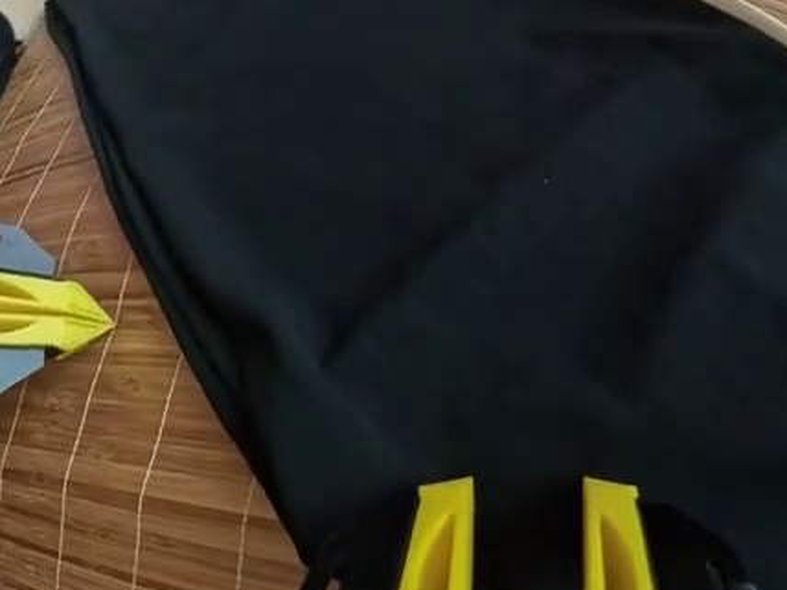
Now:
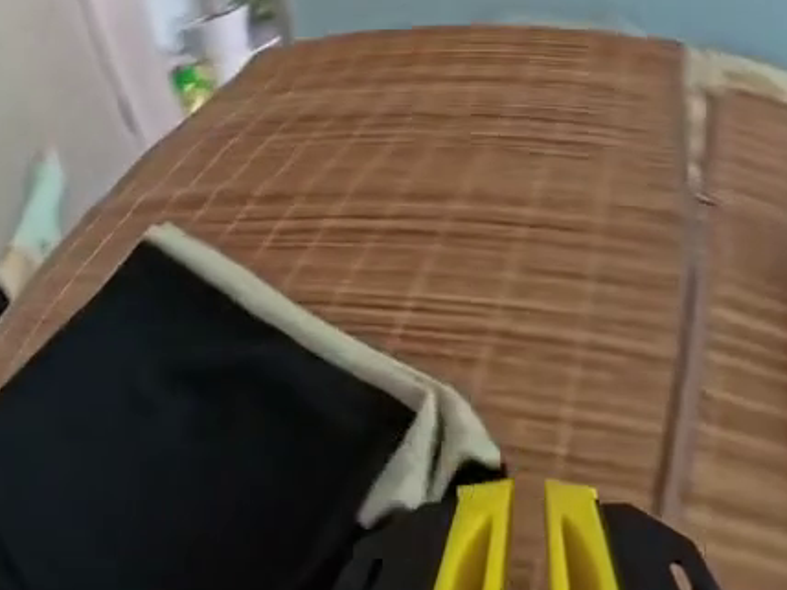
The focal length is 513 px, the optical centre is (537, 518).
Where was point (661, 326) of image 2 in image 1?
out of view
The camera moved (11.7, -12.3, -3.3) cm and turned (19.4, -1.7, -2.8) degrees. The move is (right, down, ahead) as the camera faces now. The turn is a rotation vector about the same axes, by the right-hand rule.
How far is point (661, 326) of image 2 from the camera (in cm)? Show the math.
Same point in image 1: out of view, so can't triangulate
Estimated depth ≈ 35.2 cm
